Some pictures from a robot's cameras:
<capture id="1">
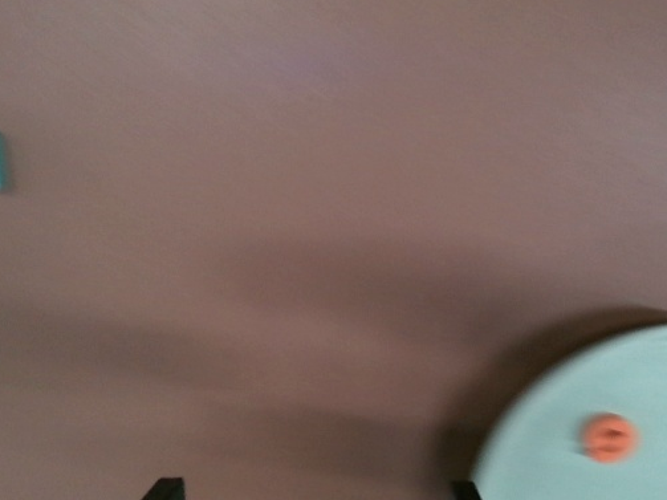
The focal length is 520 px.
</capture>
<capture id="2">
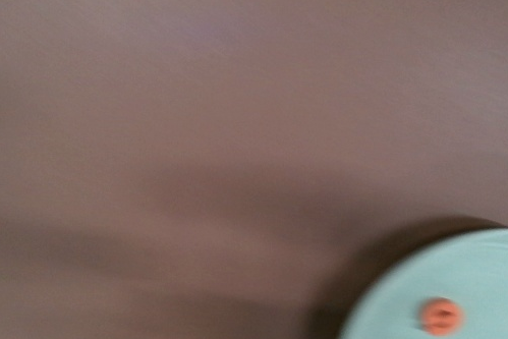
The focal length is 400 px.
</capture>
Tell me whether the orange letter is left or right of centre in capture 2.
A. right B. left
A
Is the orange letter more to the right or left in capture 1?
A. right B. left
A
